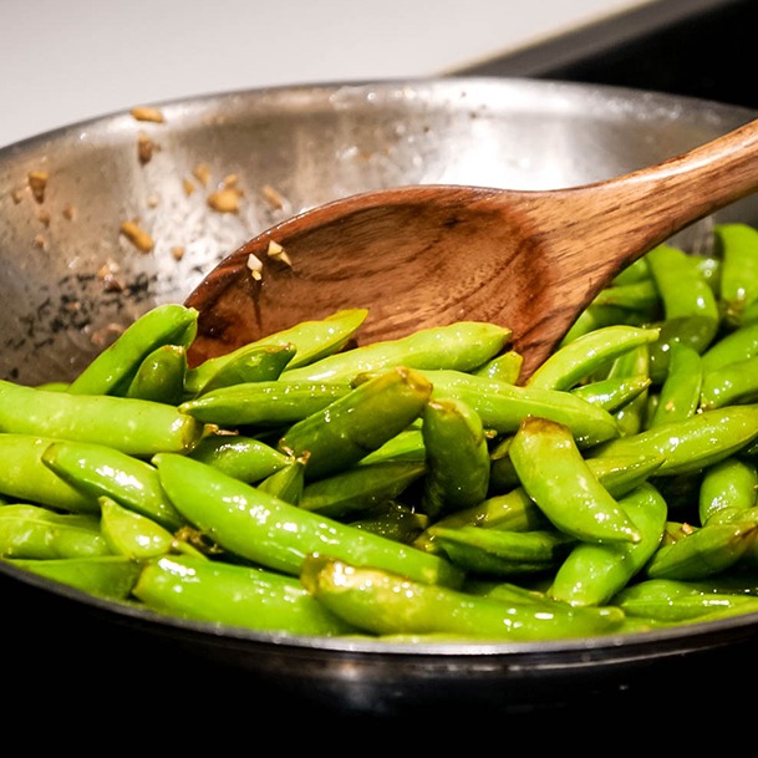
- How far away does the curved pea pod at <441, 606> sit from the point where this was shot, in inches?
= 14.5
